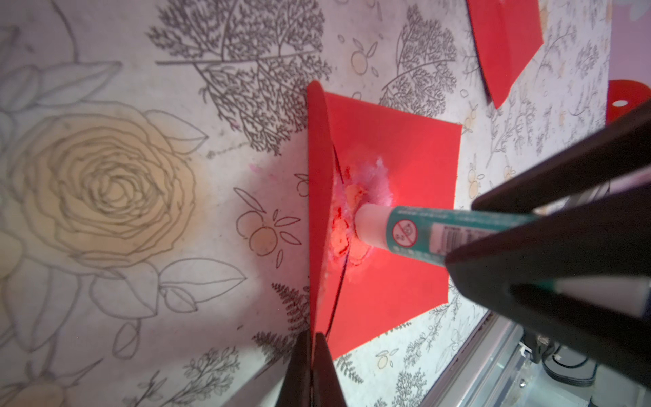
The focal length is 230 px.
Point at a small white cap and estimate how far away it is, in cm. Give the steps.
Pixel: (371, 216)
Endpoints: (369, 244), (374, 204)
Apparent size = sqrt((374 - 369)**2 + (244 - 204)**2) = 40 px
True size ~ 1.6 cm
Distance = focal length * true size / apparent size = 230 * 1.6 / 40 = 9.2 cm
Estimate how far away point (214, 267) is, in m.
0.07
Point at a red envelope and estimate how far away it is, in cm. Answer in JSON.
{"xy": [371, 289], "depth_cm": 11.2}
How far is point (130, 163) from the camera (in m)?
0.06
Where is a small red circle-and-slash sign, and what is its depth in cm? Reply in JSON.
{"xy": [405, 232], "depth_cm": 8.0}
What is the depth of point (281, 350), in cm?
9.2
